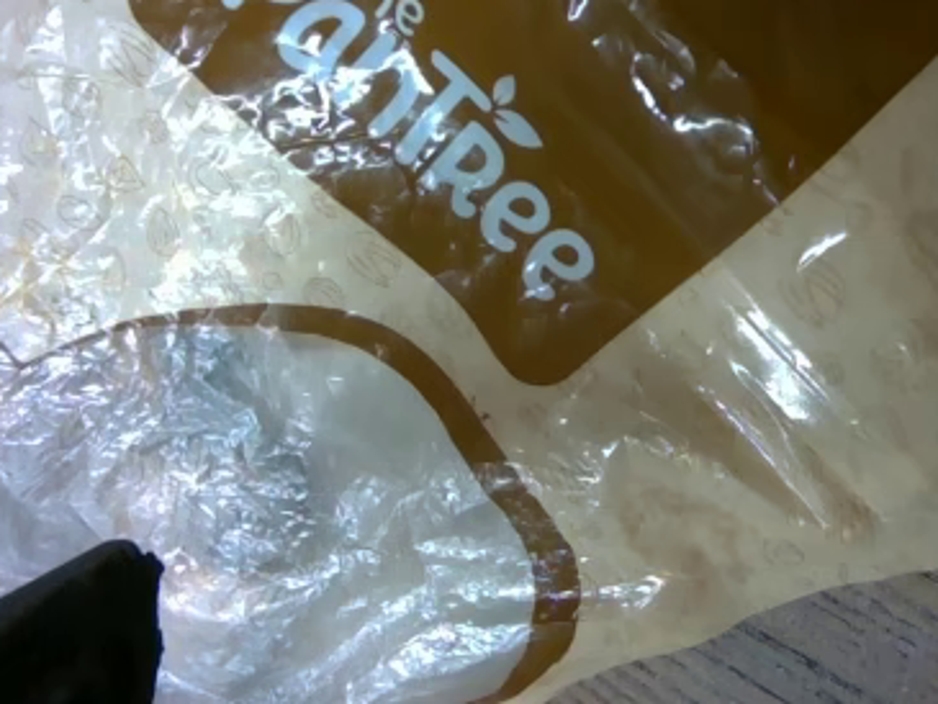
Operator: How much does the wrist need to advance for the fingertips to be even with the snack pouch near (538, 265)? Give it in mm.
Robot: 19 millimeters from the fingertips.
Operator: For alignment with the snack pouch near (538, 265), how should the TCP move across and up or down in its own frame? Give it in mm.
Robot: Shift 6 millimeters left and 32 millimeters up.
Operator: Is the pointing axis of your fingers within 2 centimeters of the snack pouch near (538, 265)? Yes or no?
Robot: no
